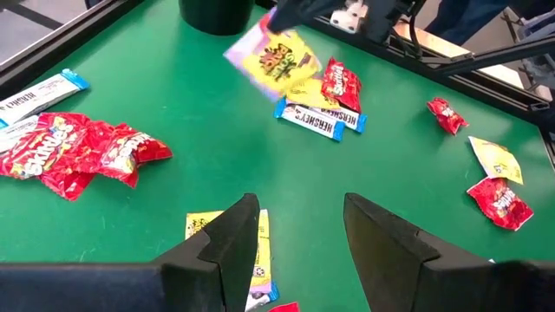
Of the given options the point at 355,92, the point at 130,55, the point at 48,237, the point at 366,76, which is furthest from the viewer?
the point at 366,76

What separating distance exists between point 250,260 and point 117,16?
440 millimetres

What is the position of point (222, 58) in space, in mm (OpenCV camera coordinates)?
(-82, -145, 405)

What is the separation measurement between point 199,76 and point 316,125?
16.9 centimetres

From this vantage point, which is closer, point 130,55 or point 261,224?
point 261,224

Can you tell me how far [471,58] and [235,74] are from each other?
0.398m

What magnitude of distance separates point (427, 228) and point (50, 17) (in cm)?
207.1

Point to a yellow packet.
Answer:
[263,253]

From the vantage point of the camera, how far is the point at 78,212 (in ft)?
0.808

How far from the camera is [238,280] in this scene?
0.240ft

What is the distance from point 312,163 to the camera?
0.342 metres

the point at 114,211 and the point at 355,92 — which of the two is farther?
the point at 355,92

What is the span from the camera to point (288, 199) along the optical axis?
30.7cm

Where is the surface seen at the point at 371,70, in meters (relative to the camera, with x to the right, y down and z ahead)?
(0.159, -0.152, 0.484)

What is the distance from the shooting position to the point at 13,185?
24.5cm

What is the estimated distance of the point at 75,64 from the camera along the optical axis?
1.094ft

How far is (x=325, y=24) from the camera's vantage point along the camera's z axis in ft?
1.643

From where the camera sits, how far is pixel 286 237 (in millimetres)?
284
